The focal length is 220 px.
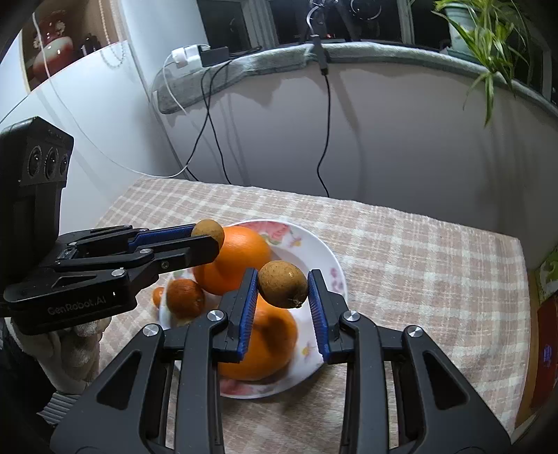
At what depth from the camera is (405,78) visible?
0.751 feet

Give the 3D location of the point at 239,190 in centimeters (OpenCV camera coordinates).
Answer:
(-6.6, -4.9, 34.1)

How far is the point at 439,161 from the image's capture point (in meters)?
0.30

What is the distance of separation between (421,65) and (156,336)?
39.2 cm

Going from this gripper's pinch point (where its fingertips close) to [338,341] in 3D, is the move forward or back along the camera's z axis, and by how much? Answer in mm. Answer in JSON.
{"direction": "back", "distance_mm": 60}

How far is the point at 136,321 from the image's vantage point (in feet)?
0.67

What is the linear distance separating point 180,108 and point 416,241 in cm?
56.0

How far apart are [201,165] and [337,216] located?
470 millimetres

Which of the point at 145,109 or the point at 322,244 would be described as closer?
the point at 322,244

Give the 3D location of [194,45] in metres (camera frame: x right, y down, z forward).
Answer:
(-0.200, -0.405, 0.341)

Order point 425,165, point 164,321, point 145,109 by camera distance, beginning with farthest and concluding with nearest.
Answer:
point 145,109 > point 425,165 > point 164,321

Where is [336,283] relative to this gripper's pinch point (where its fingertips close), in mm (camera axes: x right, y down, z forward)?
(46, 16, 42)

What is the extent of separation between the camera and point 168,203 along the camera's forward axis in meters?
0.36

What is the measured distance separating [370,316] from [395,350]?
0.12m

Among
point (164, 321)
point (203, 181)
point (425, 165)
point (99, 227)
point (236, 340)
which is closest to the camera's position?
point (236, 340)

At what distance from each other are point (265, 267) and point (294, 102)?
335mm

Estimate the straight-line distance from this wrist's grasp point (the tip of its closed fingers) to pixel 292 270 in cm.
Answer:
2.0

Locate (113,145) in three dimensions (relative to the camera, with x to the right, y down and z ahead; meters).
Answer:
(-0.430, -0.193, 0.402)

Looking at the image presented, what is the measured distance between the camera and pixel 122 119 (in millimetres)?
402

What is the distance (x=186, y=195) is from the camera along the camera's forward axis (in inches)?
14.23

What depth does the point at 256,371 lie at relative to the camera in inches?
4.42

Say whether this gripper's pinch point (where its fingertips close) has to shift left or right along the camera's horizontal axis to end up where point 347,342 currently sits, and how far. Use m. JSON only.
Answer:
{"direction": "right", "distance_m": 0.024}

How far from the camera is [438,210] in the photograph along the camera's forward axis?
36.5 cm

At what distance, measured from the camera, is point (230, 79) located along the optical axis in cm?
34.4

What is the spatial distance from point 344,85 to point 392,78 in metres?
0.08

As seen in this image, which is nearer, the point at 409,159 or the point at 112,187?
the point at 409,159

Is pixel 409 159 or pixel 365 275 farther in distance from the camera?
pixel 409 159
